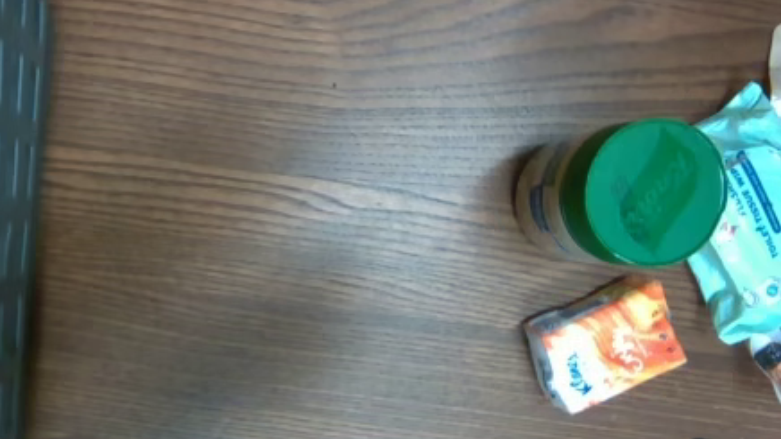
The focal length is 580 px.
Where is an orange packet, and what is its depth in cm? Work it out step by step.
Location: (602, 341)
Endpoints: (538, 372), (669, 315)
Size in pixels = sqrt((669 - 538)^2 + (372 - 315)^2) = 143 px
Physical size ≈ 7.7 cm
Distance from the camera = focal length * physical size / size in pixels = 580 * 7.7 / 143 = 31.2 cm
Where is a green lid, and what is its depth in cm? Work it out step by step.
Location: (642, 185)
Endpoints: (635, 123), (653, 265)
Size in pixels = sqrt((653 - 635)^2 + (265 - 123)^2) = 143 px
Physical size ≈ 5.9 cm
Distance from the camera = focal length * physical size / size in pixels = 580 * 5.9 / 143 = 23.9 cm
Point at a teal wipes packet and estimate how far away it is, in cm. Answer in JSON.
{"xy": [765, 271], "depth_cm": 31.5}
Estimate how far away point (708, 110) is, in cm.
33.7
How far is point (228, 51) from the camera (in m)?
0.320
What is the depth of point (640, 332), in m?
0.317
